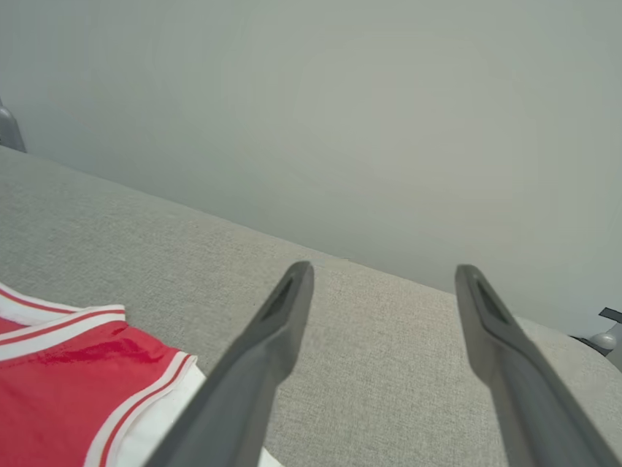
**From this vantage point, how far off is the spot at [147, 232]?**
About 14.9 in.

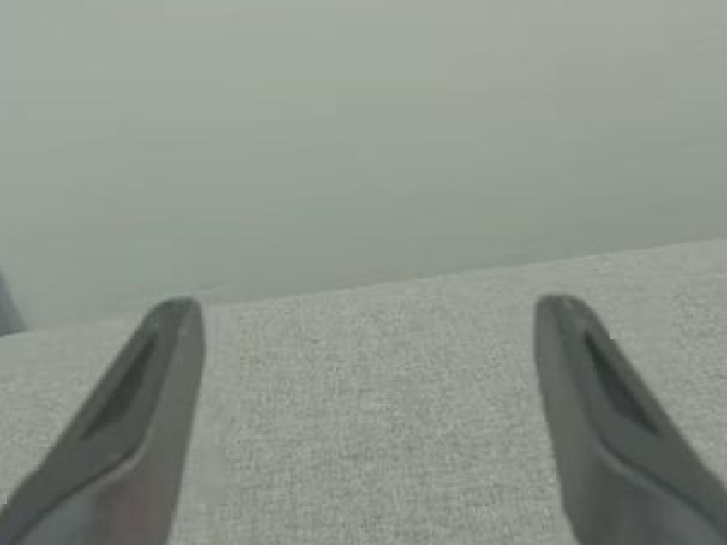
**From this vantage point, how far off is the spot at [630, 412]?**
About 3.4 in.

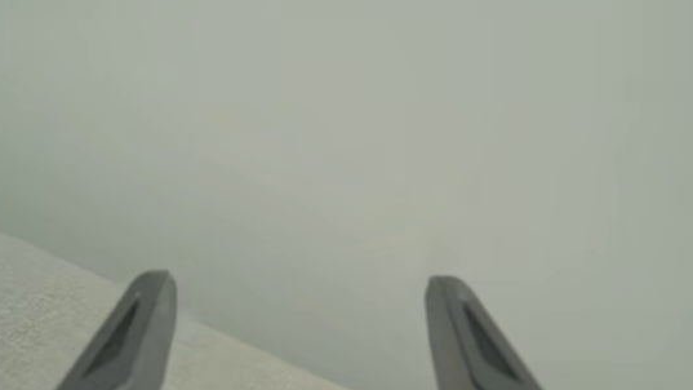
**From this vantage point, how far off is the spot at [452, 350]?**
About 3.7 in.

